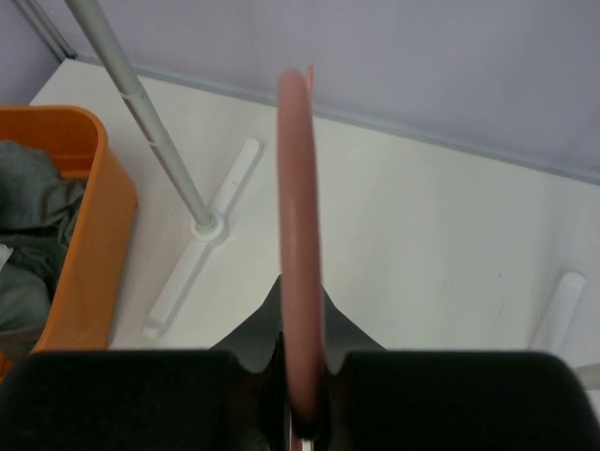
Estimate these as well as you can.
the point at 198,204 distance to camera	535 mm
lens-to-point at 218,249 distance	618 mm
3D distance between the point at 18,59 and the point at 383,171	763 mm
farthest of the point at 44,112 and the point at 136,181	the point at 136,181
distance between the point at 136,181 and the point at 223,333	323 mm
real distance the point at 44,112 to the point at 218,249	320 mm
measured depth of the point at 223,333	559 mm
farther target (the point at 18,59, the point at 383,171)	the point at 18,59
